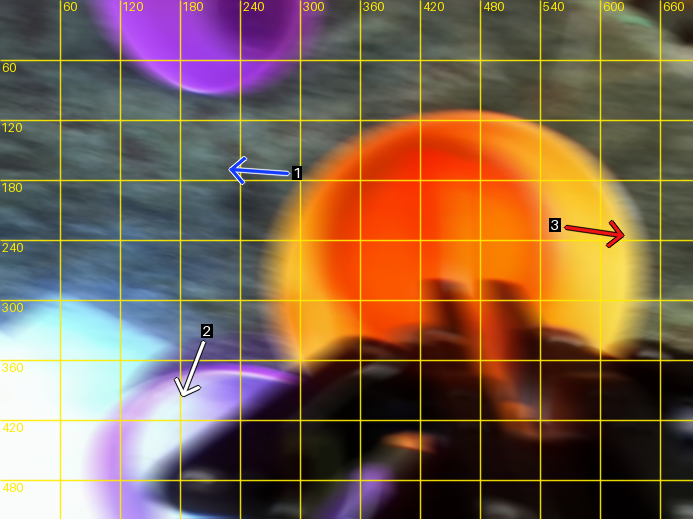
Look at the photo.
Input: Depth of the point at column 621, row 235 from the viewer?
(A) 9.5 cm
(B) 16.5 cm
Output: B
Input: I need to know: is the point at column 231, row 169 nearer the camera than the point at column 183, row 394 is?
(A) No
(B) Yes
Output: B
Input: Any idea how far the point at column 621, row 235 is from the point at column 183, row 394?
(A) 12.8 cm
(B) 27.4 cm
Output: B
